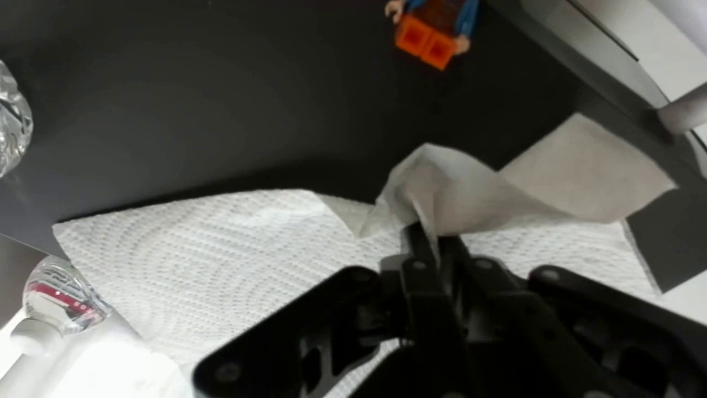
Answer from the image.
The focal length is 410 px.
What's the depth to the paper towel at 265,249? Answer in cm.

Approximately 18.1 centimeters.

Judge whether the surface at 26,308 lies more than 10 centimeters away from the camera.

yep

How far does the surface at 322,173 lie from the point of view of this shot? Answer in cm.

The camera is 15.8 centimeters from the surface at 322,173.

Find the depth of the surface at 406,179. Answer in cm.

The camera is 15.0 centimeters from the surface at 406,179.

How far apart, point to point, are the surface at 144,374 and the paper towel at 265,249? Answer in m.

Around 0.502 meters, point to point.

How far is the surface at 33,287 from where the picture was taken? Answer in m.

0.279 meters, roughly.

